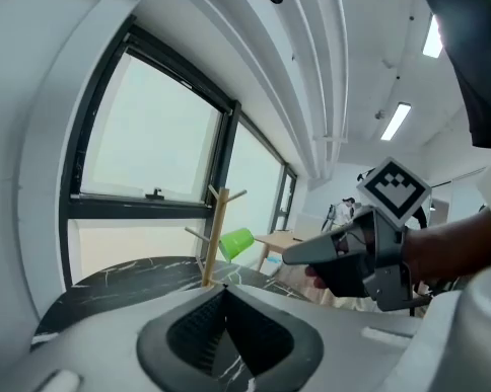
Prompt: Answer this for the image: the wooden mug tree seen at (x=214, y=238) closer to the camera than the point at (x=219, y=100)?
(a) Yes (b) No
Response: a

Prompt: I'd like the distance from the camera to the green cup seen at (x=236, y=242).
(a) 68.3 cm (b) 33.8 cm
Response: b

Prompt: What's the front-to-back distance from the point at (x=217, y=235) to the point at (x=196, y=86), relative to the camera?
(a) 70.7 cm (b) 33.6 cm (c) 48.8 cm
Response: c

Prompt: What's the distance between the black marble table seen at (x=119, y=281) and the green cup seen at (x=236, y=242)?
(a) 39.5 cm (b) 62.6 cm
Response: a

Prompt: For this image, determine the depth of the point at (x=202, y=88).
(a) 25.6 cm (b) 56.7 cm (c) 38.0 cm (d) 84.4 cm
Response: d

Prompt: Tell me the distance between the camera and the black marble table seen at (x=119, y=281).
(a) 63.8 cm (b) 32.9 cm (c) 8.8 cm (d) 17.0 cm
Response: b

Prompt: Which is more close to camera, the point at (x=269, y=135) or the point at (x=200, y=153)?
(a) the point at (x=269, y=135) (b) the point at (x=200, y=153)
Response: b

Prompt: How far is the point at (x=248, y=153) from me, looking through this camera?
(a) 159.3 cm (b) 282.0 cm
Response: a

